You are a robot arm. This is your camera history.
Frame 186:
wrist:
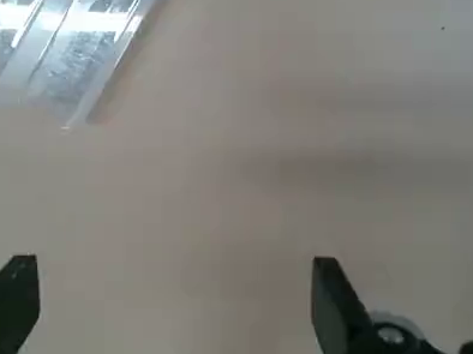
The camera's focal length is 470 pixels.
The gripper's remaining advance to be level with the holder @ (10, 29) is 31.6 cm.
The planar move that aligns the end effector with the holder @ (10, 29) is 18.8 cm to the left and 9.5 cm up.
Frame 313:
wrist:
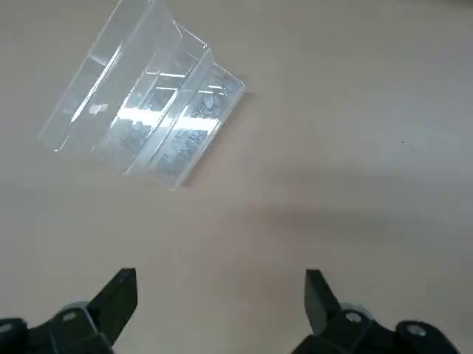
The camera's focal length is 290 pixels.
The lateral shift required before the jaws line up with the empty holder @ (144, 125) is 14.8 cm to the left.
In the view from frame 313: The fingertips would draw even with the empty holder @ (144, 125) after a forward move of 32.0 cm.
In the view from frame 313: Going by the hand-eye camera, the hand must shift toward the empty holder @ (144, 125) up.
